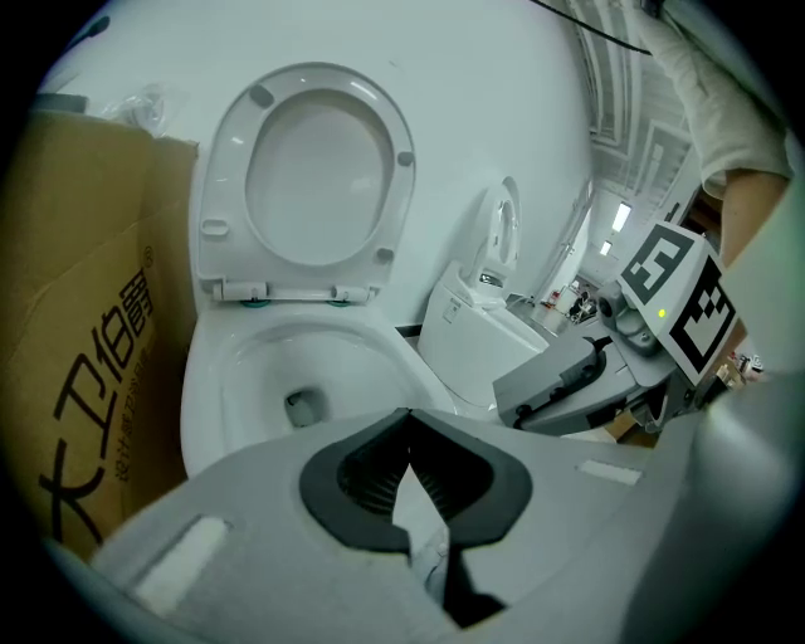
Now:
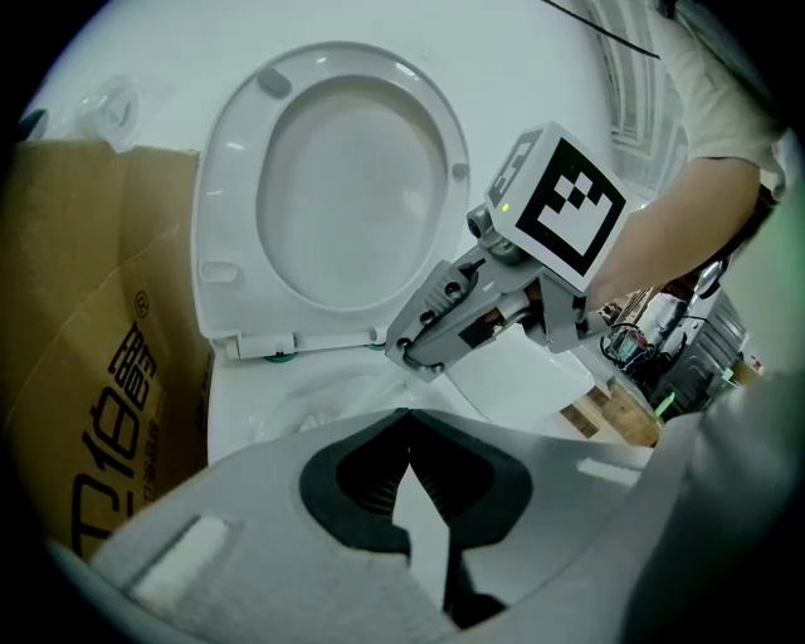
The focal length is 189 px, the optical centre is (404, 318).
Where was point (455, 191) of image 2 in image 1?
[401, 174]
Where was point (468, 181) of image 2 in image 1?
[414, 167]
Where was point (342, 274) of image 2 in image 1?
[307, 238]
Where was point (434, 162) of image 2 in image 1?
[384, 153]
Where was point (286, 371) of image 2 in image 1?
[259, 317]
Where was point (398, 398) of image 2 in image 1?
[356, 351]
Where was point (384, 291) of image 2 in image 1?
[341, 253]
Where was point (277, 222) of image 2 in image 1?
[259, 195]
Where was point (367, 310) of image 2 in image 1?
[326, 266]
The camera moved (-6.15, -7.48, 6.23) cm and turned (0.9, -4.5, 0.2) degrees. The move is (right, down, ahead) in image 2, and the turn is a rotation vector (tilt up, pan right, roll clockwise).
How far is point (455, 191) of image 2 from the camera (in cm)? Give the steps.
Same point in image 1: (401, 174)
Lens distortion: too large to triangulate
Depth by eye ≈ 25.8 cm
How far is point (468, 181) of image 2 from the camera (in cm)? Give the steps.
Same point in image 1: (414, 167)
Lens distortion: too large to triangulate
Depth by eye ≈ 26.1 cm
